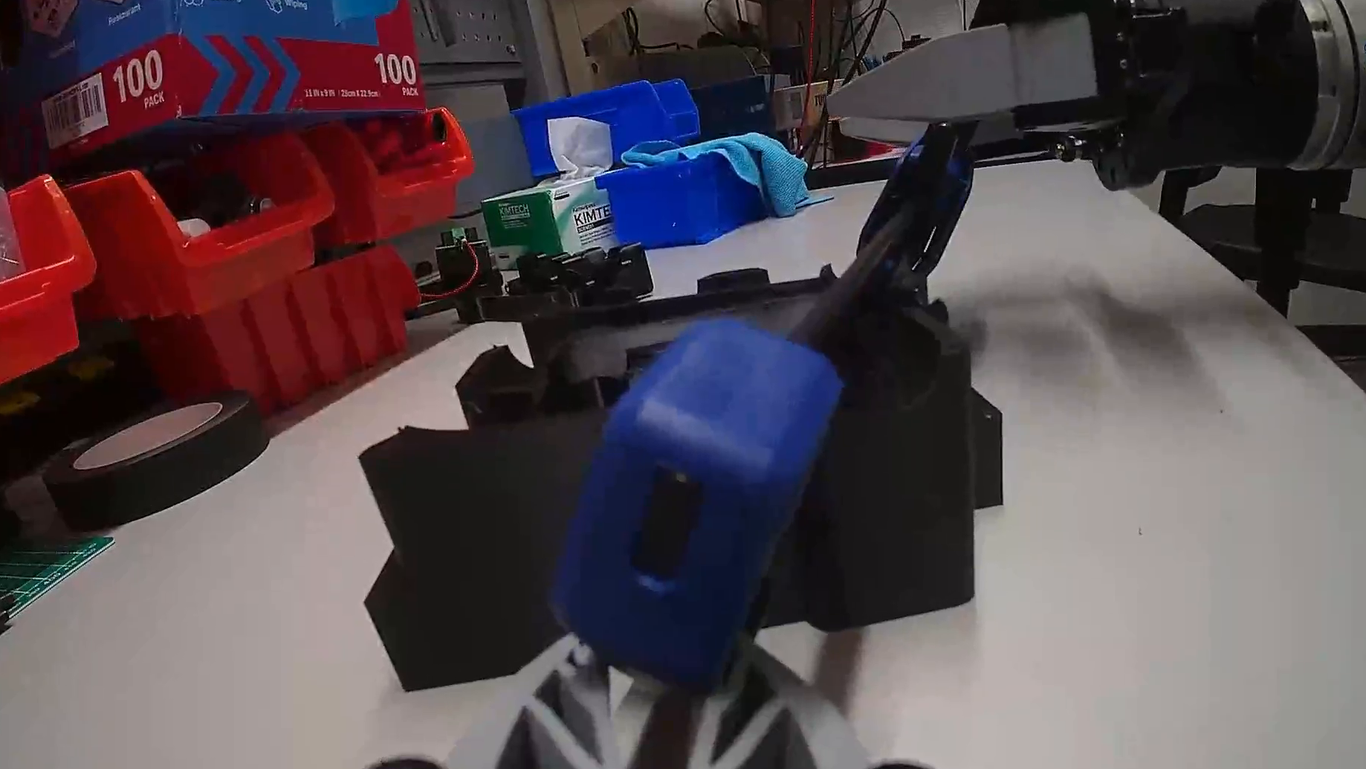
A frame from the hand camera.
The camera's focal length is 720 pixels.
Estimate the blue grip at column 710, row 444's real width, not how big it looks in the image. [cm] 2.5
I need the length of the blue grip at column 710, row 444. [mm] 49
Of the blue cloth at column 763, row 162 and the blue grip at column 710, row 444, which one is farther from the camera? blue cloth
